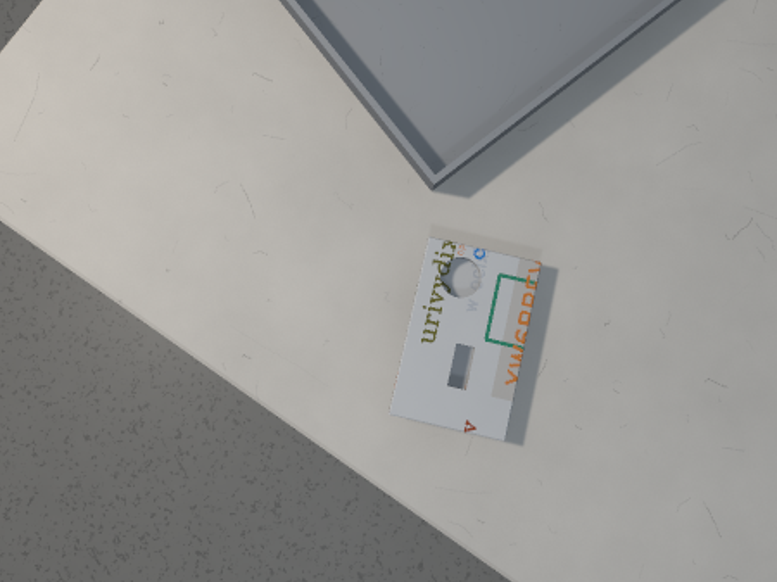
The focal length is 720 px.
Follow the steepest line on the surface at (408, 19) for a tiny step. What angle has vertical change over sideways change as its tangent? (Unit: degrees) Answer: around 0°
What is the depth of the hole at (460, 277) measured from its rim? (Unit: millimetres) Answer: around 5 mm
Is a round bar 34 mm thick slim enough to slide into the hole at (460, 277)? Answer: no
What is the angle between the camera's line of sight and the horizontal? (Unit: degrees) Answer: around 86°
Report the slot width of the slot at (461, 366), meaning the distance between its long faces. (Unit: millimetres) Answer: around 9 mm
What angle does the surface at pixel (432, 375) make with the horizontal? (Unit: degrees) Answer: around 0°
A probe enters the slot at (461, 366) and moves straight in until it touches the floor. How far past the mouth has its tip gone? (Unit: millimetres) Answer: around 6 mm
